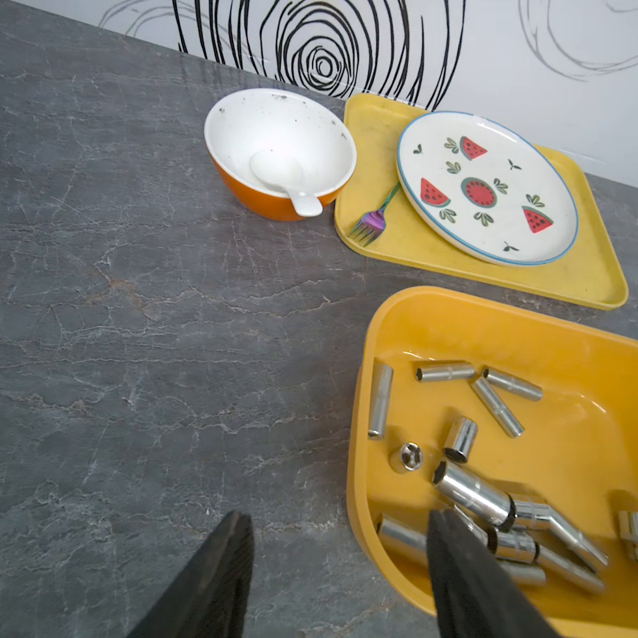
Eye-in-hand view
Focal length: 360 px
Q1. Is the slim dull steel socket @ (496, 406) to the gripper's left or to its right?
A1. Right.

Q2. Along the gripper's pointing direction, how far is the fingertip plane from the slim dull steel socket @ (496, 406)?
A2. Something like 14.9 centimeters.

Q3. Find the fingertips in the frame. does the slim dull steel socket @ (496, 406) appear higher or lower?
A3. In the frame, the slim dull steel socket @ (496, 406) appears higher than the fingertips.

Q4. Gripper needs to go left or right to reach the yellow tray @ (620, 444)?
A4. From what I can see, right.

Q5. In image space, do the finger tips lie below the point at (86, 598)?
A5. No.

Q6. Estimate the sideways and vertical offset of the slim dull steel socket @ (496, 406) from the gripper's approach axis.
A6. The gripper should go 11.8 centimeters right and 8.4 centimeters down.

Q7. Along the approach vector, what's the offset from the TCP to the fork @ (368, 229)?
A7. 26.0 centimeters or so.

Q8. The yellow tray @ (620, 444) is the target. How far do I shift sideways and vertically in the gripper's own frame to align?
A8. The sideways and vertical offset from the gripper's axis to the yellow tray @ (620, 444) is 22.4 centimeters right and 12.0 centimeters down.

